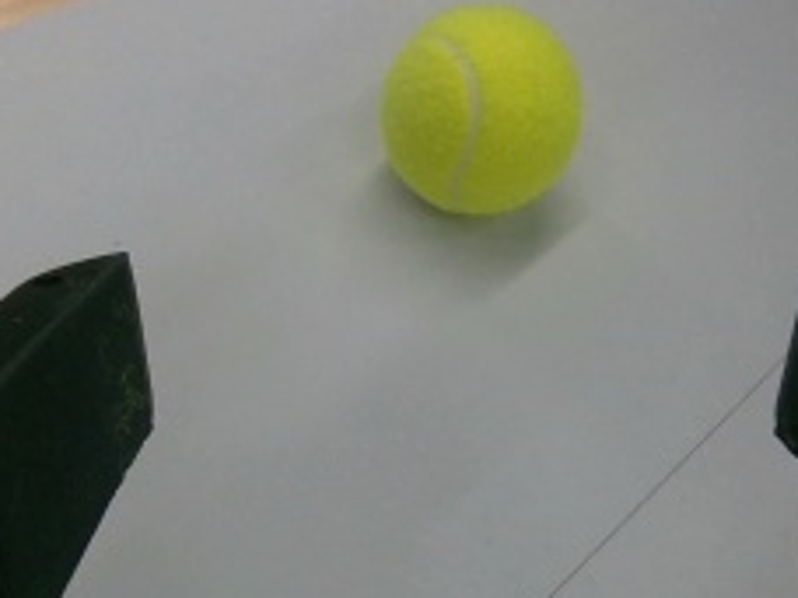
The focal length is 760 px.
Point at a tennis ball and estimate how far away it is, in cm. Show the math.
Location: (481, 113)
Opposite edges: (481, 8), (481, 215)
Apparent span = 215 − 8 = 207 px
Physical span ≈ 6.2 cm
Depth = focal length × physical span / apparent span = 760 × 6.2 / 207 = 22.8 cm
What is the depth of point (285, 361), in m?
0.23
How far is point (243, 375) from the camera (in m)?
0.23
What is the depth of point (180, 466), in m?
0.21
